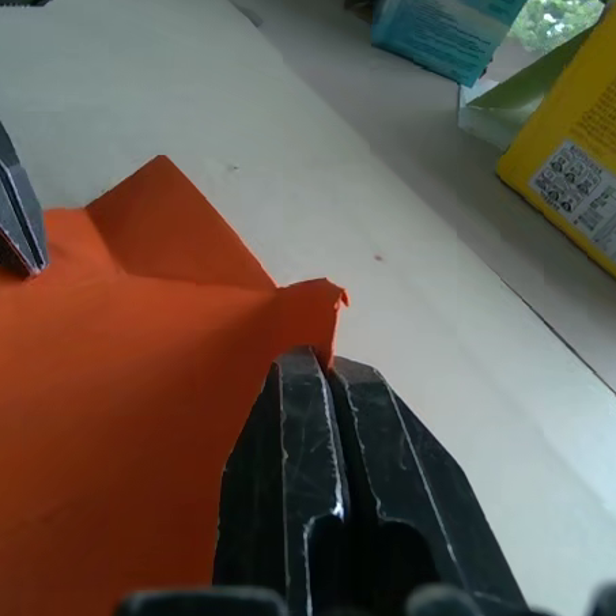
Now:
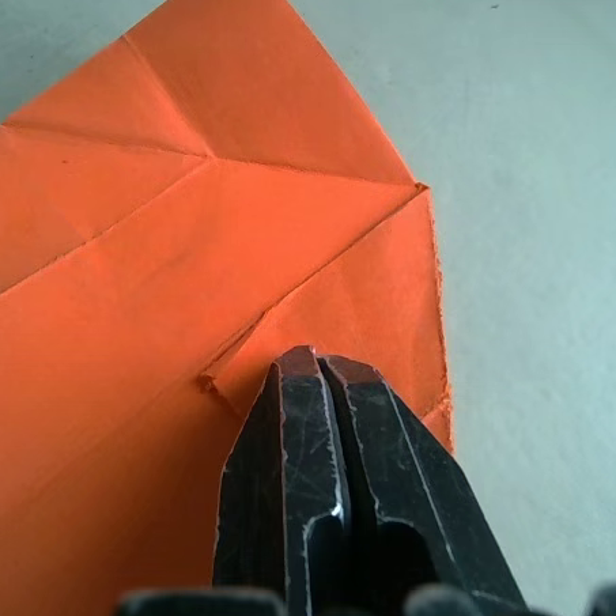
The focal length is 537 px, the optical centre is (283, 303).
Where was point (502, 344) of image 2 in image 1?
hidden
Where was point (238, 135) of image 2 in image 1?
[81, 275]
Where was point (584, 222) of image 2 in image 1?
hidden
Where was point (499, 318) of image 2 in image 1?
hidden
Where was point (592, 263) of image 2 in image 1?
hidden
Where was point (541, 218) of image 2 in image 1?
hidden
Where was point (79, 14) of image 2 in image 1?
out of view
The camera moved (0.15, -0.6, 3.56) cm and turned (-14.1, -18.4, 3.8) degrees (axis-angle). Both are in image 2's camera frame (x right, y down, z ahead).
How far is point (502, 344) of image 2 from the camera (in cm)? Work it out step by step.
Match in image 1: hidden, so can't triangulate
Depth ≈ 11.2 cm
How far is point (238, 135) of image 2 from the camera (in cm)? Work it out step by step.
Match in image 1: (81, 275)
Lens distortion: small
Without the rotation = (81, 275) rotated by (14.1, 18.4, -3.8) degrees = (253, 151)
Disparity in y = 151 - 135 = 16 px
Pixels from centre = 151 - 303 = -152 px
Depth = (focal length · move down - pixels from centre · move ahead) / disparity = (537 · (-0.6) - (-152) · 3.56) / 16 = (-322.2 - (-541.12)) / 16 = 218.92 / 16 = 13.7 cm
